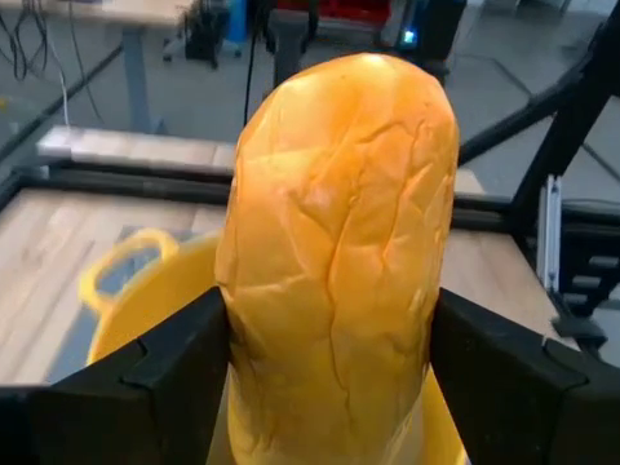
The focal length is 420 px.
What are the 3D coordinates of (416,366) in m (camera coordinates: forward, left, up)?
(0.094, -0.024, -0.030)

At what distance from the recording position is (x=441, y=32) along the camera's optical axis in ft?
11.652

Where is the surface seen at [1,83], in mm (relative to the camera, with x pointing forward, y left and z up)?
(2700, 2071, 1003)

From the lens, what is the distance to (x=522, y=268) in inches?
23.29

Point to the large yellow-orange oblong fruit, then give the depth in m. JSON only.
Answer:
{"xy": [341, 246], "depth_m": 0.084}

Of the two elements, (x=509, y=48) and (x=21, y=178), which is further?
(x=509, y=48)

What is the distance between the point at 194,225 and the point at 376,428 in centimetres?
50.1

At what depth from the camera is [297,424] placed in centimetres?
9.4

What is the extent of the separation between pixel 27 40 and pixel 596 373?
8.331 feet

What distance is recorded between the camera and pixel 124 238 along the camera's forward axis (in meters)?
0.522

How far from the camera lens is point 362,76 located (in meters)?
0.084

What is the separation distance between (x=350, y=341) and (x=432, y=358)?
0.087 ft

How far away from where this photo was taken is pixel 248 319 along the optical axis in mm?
89

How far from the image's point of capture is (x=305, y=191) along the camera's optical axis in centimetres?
8.3

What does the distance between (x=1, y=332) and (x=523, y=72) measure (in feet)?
15.654

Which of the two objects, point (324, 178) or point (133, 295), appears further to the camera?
point (133, 295)

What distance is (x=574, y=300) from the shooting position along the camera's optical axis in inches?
28.57

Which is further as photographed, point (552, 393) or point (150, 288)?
point (150, 288)
